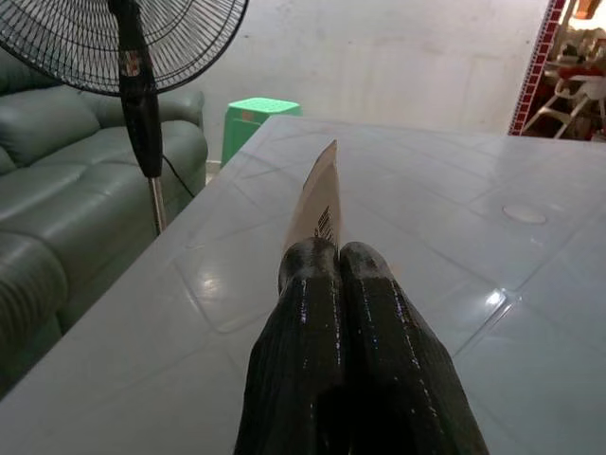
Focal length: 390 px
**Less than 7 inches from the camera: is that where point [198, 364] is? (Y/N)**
N

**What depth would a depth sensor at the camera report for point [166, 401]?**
~8.3 inches

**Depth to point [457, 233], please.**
~15.8 inches

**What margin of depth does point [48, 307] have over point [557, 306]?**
~22.5 inches

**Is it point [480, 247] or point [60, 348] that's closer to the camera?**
point [60, 348]

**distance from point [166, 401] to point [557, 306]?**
~11.5 inches

